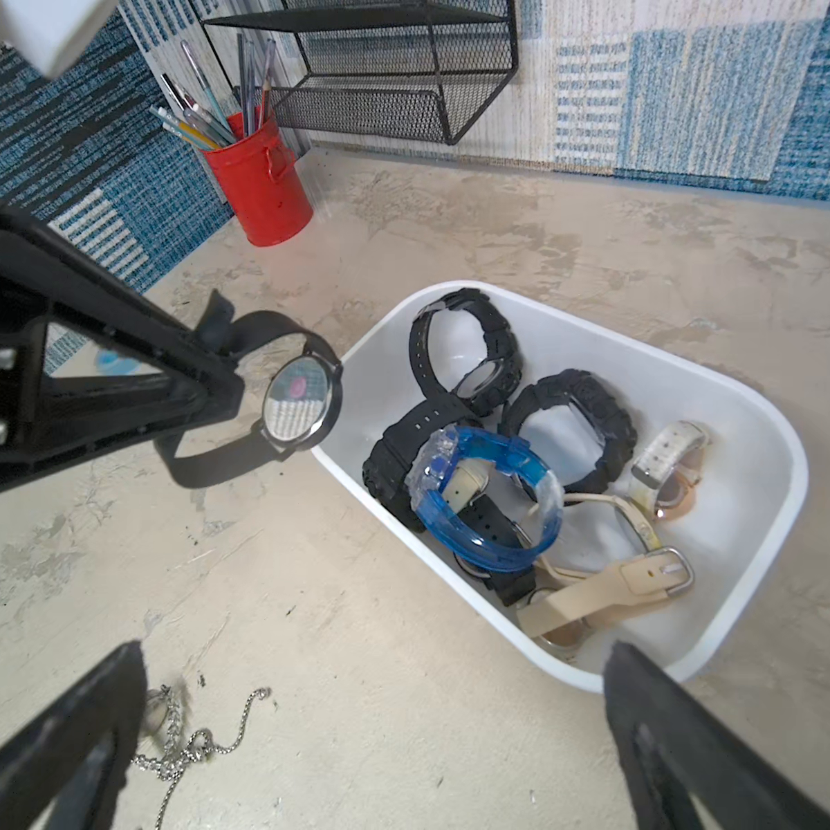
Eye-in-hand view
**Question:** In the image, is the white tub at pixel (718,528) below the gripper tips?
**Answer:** no

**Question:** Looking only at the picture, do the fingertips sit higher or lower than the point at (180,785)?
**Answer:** higher

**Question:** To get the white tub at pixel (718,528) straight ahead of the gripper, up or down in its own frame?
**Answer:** down

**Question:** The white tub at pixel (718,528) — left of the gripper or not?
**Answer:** no

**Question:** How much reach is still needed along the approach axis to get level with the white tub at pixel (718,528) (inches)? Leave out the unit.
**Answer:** 5.5

